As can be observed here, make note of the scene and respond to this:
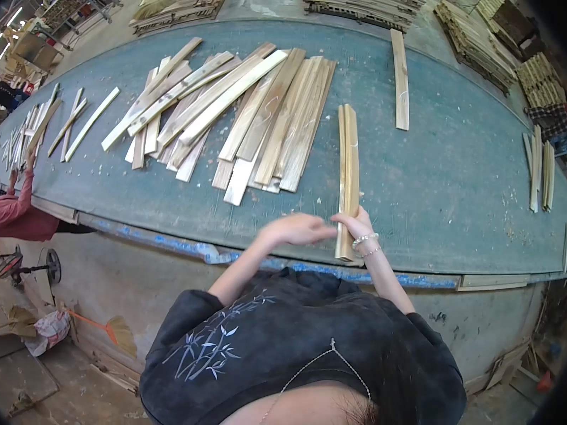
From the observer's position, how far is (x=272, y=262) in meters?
0.583

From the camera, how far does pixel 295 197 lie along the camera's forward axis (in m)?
0.568

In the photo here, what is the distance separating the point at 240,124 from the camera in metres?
0.549

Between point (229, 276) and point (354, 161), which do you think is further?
point (354, 161)

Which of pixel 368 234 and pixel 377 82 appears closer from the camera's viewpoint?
pixel 368 234

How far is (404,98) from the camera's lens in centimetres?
54.3

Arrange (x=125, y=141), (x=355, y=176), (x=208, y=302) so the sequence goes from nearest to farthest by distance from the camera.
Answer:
(x=208, y=302), (x=355, y=176), (x=125, y=141)

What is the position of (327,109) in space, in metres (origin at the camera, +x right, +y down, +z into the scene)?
(0.133, -0.302, 0.583)

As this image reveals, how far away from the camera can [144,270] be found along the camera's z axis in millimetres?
1348

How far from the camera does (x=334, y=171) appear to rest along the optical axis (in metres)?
0.575

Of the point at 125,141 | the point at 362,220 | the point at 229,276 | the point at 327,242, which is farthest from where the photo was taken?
the point at 125,141

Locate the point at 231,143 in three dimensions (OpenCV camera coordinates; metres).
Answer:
(-0.136, -0.184, 0.550)

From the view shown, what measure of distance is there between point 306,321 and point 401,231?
47.7 centimetres

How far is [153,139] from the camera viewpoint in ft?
1.816

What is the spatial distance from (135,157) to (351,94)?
0.707 meters

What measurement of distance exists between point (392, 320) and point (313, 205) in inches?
14.81

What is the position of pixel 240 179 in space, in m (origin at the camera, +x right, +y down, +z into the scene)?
(-0.111, -0.085, 0.555)

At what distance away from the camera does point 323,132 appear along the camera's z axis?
1.891ft

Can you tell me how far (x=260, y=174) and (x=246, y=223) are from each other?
12.8 centimetres

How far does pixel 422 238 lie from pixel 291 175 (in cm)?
42.7

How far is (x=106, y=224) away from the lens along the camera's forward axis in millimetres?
593

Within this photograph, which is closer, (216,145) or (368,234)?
(368,234)

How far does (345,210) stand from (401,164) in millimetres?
302
